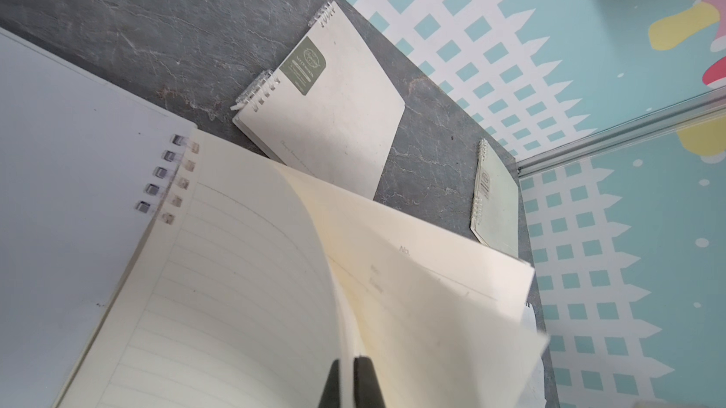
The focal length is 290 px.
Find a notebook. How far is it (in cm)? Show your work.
Location: (321, 110)
Opposite edges: (283, 62), (386, 158)
Span in the image = √((386 - 283)² + (158 - 62)²) = 141 px
Actual span ≈ 14.6 cm
Depth = focal length × actual span / span in the image = 290 × 14.6 / 141 = 30.0 cm
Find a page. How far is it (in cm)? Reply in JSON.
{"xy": [193, 393], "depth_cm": 16.8}
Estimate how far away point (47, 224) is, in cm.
14.9
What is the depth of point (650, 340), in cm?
52.0
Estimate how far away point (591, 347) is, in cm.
57.9
